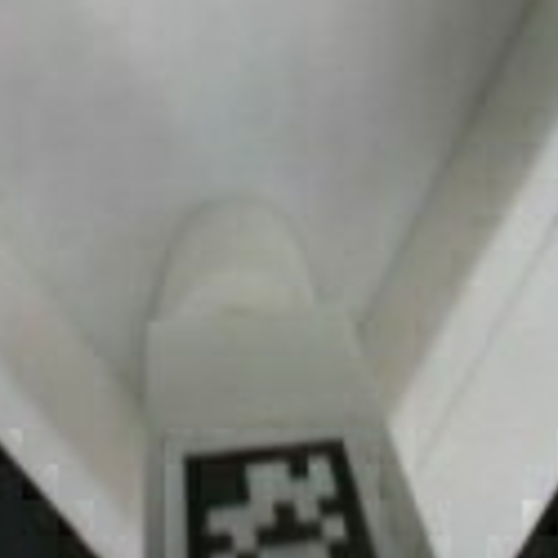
The camera sees the point at x=305, y=46 at a depth of 5.3 inches.
The point at x=42, y=337 lies at roughly 5.2 inches from the camera.
The distance between the camera and the point at x=457, y=37 comes out to 5.4 inches.
